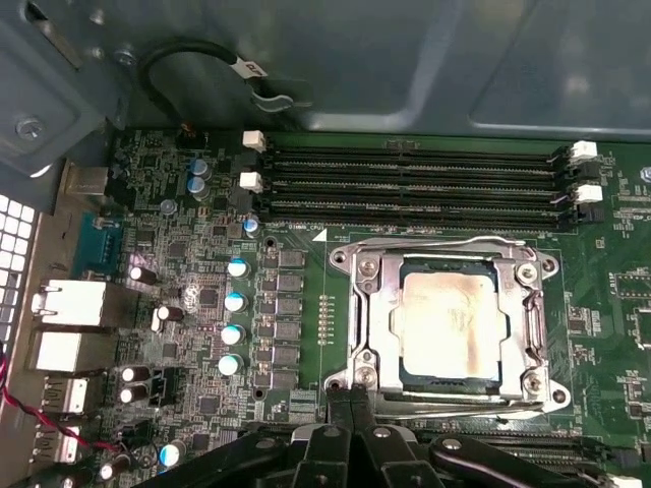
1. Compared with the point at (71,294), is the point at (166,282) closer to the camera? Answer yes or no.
No
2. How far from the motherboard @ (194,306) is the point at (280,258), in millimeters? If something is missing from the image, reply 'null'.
44 millimeters
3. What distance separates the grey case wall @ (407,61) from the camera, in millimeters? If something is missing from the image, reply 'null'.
152 millimeters
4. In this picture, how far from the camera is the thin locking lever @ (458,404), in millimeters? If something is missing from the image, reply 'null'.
166 millimeters
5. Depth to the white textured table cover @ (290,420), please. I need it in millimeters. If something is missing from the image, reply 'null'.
null
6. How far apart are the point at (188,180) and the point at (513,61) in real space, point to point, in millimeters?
146 millimeters
